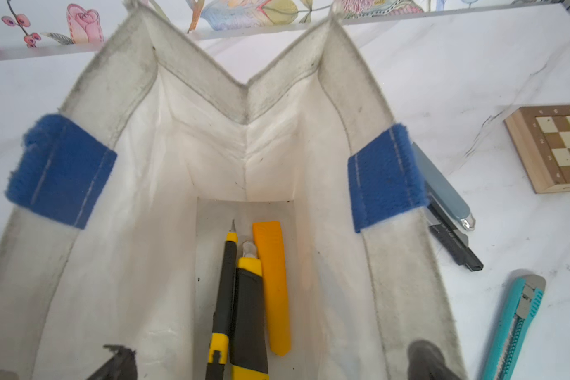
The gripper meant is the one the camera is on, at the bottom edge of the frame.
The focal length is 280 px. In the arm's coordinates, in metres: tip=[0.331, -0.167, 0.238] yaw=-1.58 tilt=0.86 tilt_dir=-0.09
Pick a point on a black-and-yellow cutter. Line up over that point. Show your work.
Black-and-yellow cutter: pixel (224, 308)
Going straight down, the gripper lands at: (257, 341)
Offset right in the picture ≈ -0.033 m
Offset up in the picture ≈ 0.029 m
Picture right, in the arm's axes = (cos(yaw), sin(yaw)) = (cos(-1.58), sin(-1.58)) = (-0.009, -1.000)
Picture up, in the arm's axes = (-sin(yaw), cos(yaw)) = (1.000, -0.009)
Move = offset right · picture right + offset up · picture up = -0.033 · (-0.009, -1.000) + 0.029 · (1.000, -0.009) = (0.029, 0.033) m
Target = tip + move = (0.331, -0.167) + (0.029, 0.033) = (0.360, -0.134) m
Distance to move = √(0.029² + 0.033²) = 0.044 m
Lined up already (within 0.02 m)? 0.044 ≥ 0.02, so no
